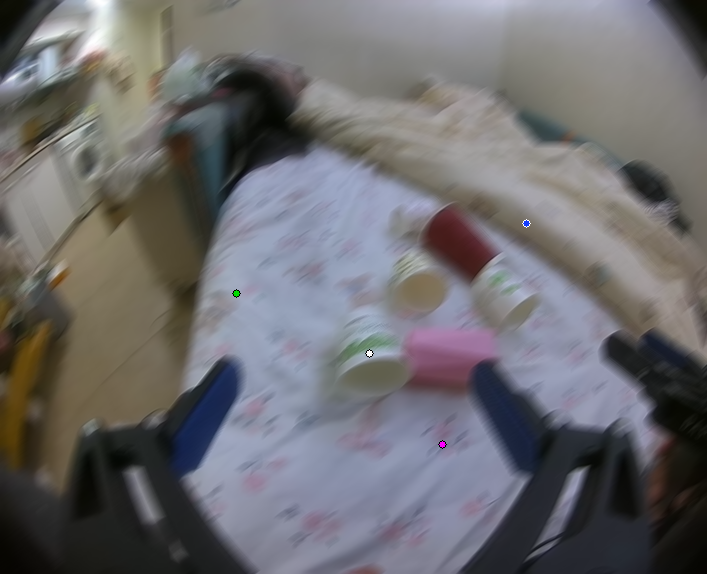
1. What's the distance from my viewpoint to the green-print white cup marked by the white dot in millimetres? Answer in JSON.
{"result_mm": 236}
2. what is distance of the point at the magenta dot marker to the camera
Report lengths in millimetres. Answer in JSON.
{"result_mm": 233}
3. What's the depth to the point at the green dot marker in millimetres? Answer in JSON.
{"result_mm": 334}
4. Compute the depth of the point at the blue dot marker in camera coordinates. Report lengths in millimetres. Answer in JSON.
{"result_mm": 455}
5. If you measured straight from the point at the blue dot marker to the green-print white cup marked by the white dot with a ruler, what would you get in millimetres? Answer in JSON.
{"result_mm": 433}
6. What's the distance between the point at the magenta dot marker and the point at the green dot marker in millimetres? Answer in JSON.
{"result_mm": 306}
